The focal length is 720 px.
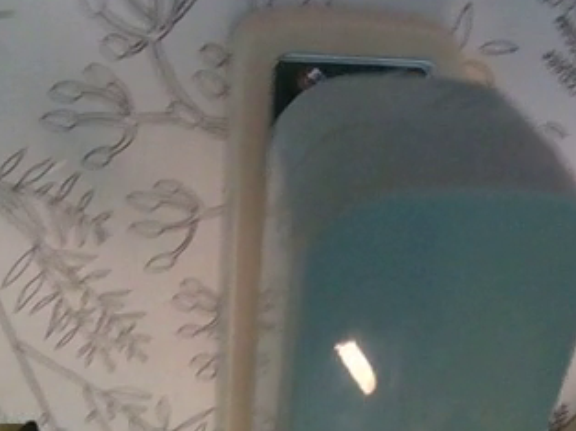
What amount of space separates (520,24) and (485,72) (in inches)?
0.41

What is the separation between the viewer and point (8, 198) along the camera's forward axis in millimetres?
128

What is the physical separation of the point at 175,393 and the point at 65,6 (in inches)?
3.14

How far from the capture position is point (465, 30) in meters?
0.13

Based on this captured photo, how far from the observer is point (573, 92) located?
0.447 feet

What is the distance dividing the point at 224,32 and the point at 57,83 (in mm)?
30

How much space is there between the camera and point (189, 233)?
13.6 centimetres

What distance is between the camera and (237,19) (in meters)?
0.12

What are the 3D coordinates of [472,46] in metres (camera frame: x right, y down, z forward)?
(0.034, -0.031, 0.130)

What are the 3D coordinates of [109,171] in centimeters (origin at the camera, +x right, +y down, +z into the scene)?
(-3.2, -0.8, 12.9)

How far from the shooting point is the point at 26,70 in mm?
120

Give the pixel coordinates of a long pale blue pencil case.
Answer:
(428, 340)

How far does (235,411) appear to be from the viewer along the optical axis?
0.501 feet

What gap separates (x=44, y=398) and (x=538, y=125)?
11.3 cm

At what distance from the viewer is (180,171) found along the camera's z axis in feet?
0.43
